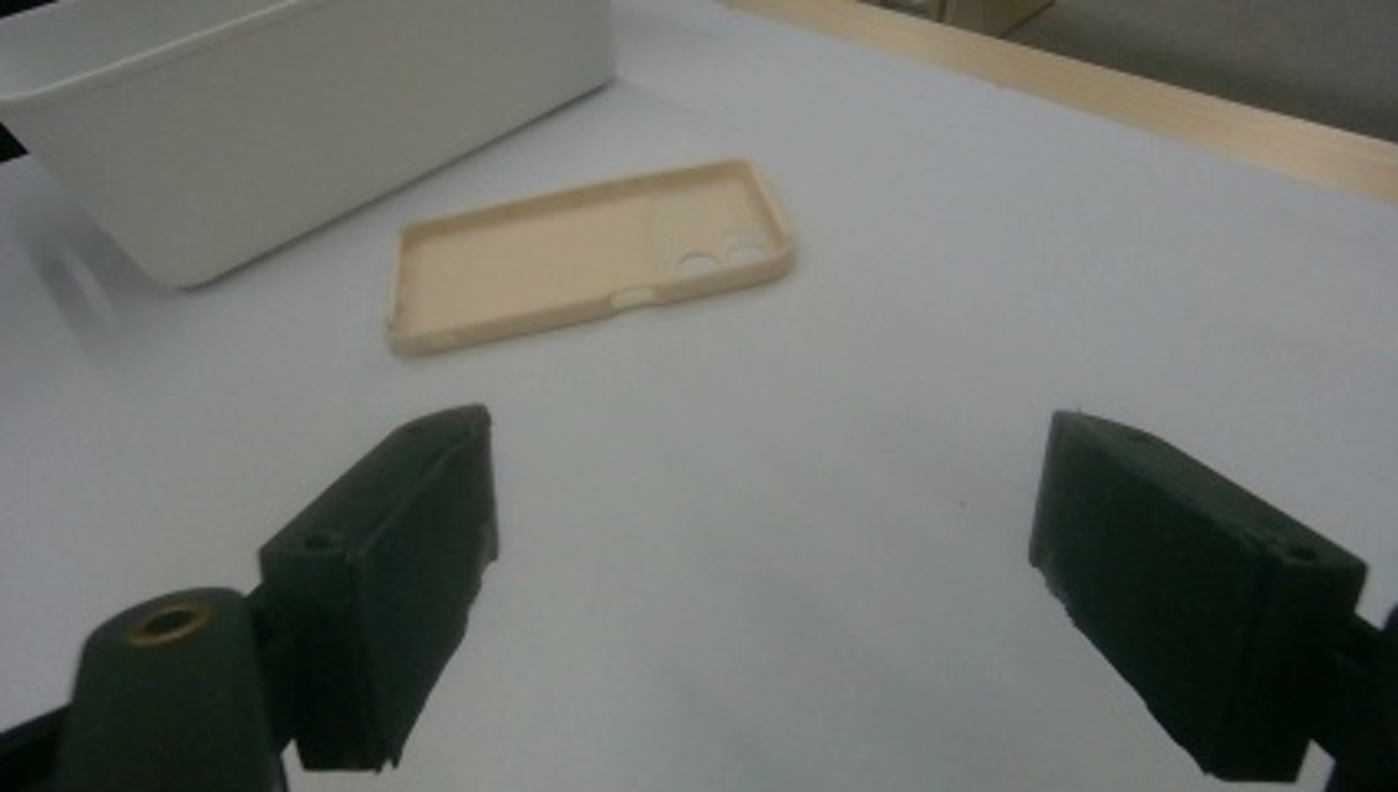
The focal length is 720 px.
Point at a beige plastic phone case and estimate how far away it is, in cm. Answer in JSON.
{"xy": [532, 265], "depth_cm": 30.8}
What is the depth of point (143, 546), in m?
0.232
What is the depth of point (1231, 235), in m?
0.291
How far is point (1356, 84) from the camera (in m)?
1.591
